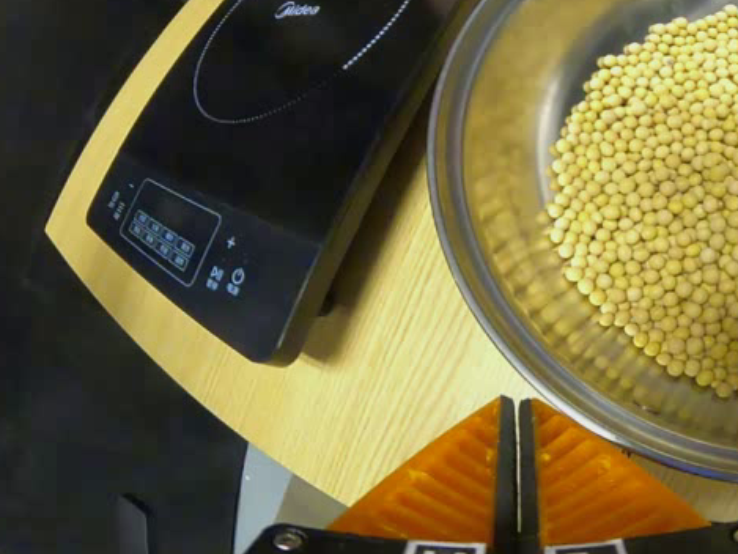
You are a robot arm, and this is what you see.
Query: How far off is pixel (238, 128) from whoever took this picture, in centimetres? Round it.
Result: 28 cm.
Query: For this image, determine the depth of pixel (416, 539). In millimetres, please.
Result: 85 mm.
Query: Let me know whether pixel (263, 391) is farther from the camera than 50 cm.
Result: No.
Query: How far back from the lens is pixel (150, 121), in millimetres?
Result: 343 mm.
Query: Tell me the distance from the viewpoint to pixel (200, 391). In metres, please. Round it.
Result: 0.30 m.
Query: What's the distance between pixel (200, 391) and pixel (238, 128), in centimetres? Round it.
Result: 18 cm.
